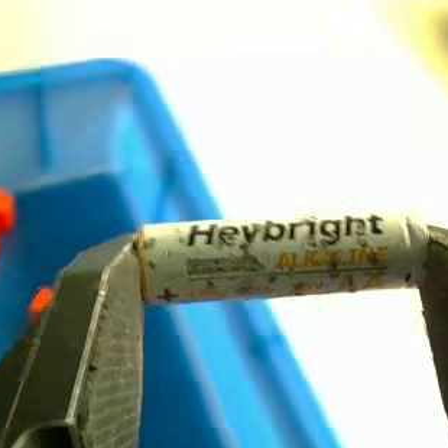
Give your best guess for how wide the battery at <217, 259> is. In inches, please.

0.5 inches

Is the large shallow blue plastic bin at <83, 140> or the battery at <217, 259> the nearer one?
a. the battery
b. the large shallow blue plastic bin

a.

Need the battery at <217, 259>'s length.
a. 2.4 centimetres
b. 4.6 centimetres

b.

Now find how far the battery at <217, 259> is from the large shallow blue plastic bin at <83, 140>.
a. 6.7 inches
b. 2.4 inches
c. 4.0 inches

a.

